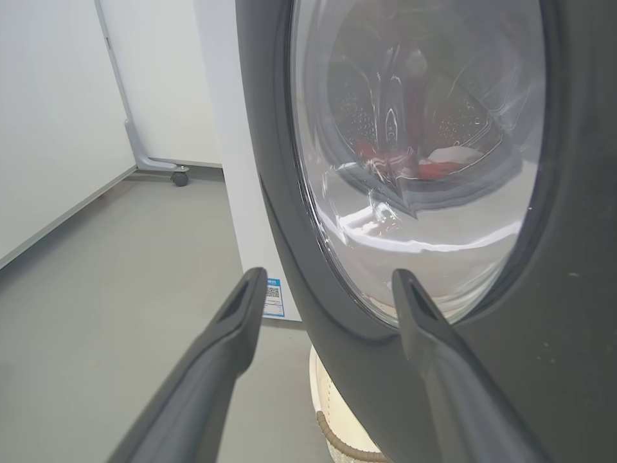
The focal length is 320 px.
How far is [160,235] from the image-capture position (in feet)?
3.00

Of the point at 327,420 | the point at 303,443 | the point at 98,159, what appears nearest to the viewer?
the point at 327,420

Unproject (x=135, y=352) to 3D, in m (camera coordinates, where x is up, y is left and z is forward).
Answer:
(-0.221, 0.312, 0.597)

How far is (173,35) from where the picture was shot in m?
0.90

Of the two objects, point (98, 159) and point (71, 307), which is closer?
point (71, 307)

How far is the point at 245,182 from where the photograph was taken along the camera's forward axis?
45.6 centimetres

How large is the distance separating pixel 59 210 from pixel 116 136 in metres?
0.31

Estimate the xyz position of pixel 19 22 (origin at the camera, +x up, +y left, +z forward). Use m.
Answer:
(0.460, 0.636, 0.694)

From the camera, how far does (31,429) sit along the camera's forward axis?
490 mm

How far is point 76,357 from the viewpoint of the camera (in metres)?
0.59

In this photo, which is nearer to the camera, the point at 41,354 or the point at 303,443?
the point at 303,443

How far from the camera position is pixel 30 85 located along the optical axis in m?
0.75

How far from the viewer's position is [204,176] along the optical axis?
1190mm

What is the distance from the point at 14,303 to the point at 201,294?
406mm

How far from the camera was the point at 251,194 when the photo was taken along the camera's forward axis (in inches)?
18.32

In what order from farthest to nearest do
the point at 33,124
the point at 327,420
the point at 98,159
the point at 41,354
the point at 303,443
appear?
the point at 98,159, the point at 33,124, the point at 41,354, the point at 303,443, the point at 327,420

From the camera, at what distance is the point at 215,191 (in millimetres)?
1112

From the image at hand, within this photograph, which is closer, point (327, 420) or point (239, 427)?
point (327, 420)

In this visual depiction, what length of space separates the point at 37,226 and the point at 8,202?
96 millimetres

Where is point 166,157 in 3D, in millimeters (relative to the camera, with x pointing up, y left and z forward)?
(261, 503, 1160)

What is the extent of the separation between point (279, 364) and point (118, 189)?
3.095ft

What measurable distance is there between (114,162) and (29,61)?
375mm

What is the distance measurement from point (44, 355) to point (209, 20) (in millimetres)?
645
